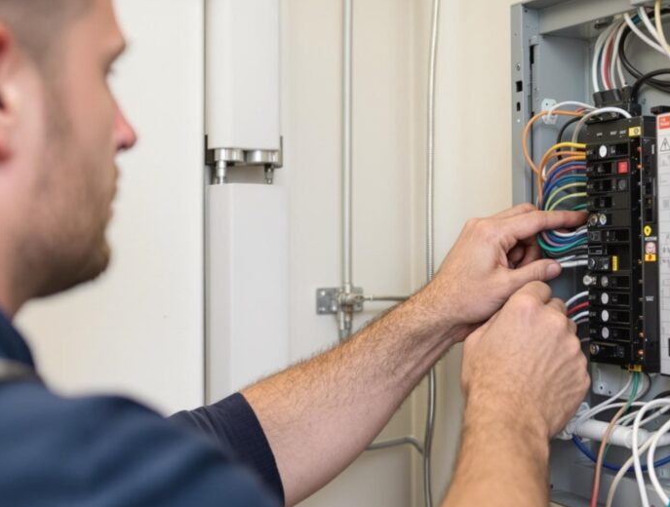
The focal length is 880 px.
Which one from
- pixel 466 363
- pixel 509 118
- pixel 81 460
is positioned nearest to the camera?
pixel 81 460

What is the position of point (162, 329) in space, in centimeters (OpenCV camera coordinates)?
(-29, 13, 150)

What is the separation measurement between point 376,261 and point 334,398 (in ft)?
2.07

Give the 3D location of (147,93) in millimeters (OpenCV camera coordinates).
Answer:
(-313, -268, 1491)

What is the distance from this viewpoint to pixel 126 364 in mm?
1448

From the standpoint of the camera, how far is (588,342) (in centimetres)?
126

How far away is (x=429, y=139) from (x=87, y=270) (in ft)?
3.57

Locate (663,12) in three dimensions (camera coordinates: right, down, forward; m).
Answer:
(0.45, -0.33, 1.19)

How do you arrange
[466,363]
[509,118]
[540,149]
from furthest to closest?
[509,118], [540,149], [466,363]

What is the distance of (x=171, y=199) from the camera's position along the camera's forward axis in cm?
153

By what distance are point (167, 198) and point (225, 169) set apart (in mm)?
122

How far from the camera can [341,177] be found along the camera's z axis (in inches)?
70.2

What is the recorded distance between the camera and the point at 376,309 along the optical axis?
1837mm

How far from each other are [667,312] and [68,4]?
80 centimetres

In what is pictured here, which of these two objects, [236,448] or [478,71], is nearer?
[236,448]

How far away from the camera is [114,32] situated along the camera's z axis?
796 mm

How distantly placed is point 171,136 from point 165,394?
0.44m

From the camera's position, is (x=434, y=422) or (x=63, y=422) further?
(x=434, y=422)

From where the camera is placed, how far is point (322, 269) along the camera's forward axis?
1777mm

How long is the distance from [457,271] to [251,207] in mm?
457

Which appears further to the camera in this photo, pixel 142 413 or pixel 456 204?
pixel 456 204

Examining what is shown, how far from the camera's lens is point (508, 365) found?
102 cm

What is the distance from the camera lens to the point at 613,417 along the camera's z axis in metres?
1.21
